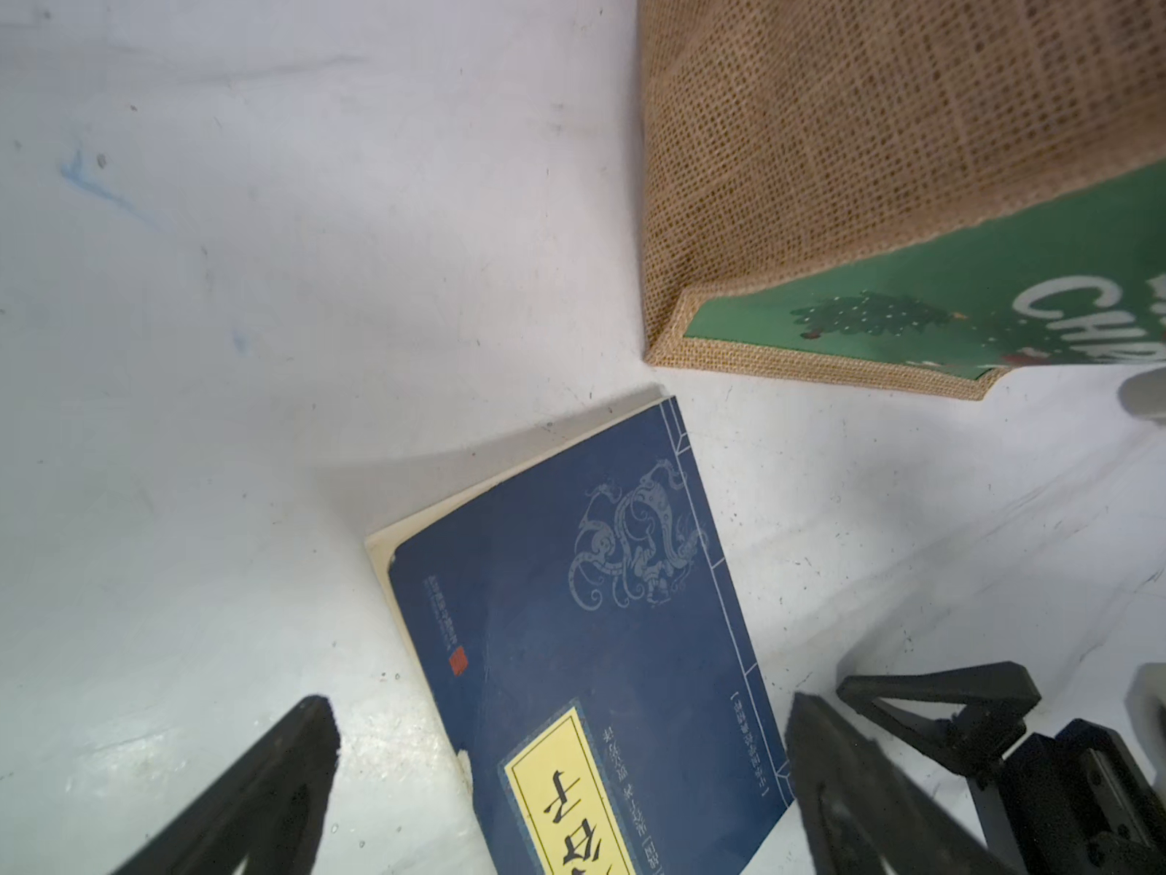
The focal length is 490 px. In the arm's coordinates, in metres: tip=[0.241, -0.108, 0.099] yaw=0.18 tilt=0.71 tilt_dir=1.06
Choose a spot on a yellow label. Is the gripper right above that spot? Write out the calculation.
Yellow label: pixel (553, 776)
Spot straight below the gripper: (455, 627)
Gap right in the image ≈ 0.036 m
Gap up in the image ≈ -0.054 m
Image right, in the arm's axes = (cos(yaw), sin(yaw)) = (cos(0.18), sin(0.18)) = (0.984, 0.179)
Image up, in the arm's axes = (-sin(yaw), cos(yaw)) = (-0.179, 0.984)
Move = gap right · image right + gap up · image up = 0.036 · (0.984, 0.179) + (-0.054) · (-0.179, 0.984) = (0.045, -0.047) m
Target = tip + move = (0.241, -0.108) + (0.045, -0.047) = (0.286, -0.155) m
Length of the move = √(0.045² + (-0.047)²) = 0.065 m
Lined up (within 0.02 m)? 0.065 ≥ 0.02, so no
